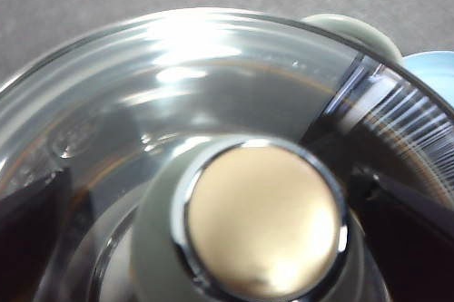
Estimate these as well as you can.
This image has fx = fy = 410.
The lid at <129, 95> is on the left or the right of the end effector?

left

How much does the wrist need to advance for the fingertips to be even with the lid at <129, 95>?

7.0 cm

